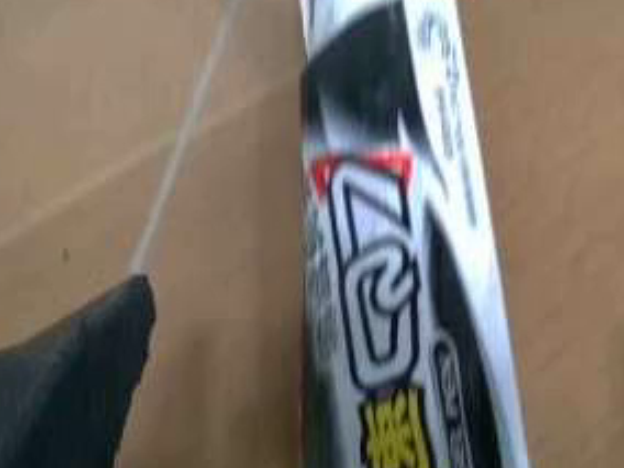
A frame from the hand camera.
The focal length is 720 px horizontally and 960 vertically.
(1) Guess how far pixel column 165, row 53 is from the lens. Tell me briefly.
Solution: Its depth is about 22 cm.
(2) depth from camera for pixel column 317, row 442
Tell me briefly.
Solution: Approximately 14 cm.
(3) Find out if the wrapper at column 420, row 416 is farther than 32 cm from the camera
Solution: no
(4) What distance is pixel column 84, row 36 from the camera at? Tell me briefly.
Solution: The depth is 23 cm.
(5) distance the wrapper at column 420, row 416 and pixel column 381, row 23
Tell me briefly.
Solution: Roughly 7 cm in a straight line.
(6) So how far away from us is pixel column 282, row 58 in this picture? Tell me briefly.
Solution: Approximately 21 cm.
